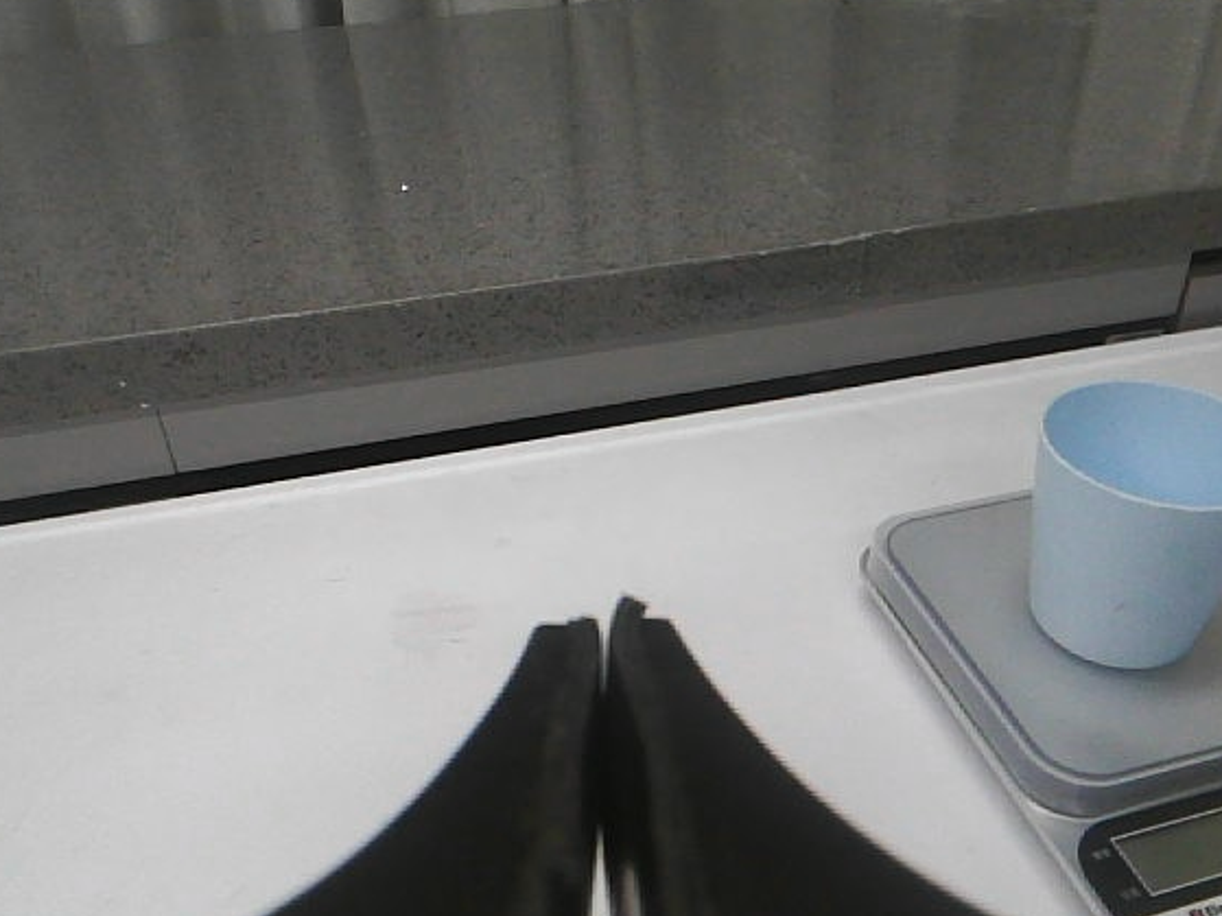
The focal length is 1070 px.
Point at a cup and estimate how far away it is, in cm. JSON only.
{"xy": [1159, 479], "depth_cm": 39.2}
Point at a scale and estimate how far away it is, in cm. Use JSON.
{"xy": [1155, 777], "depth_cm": 34.8}
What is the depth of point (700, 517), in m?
0.529
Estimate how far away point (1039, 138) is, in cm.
67.2
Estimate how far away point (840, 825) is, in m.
0.077
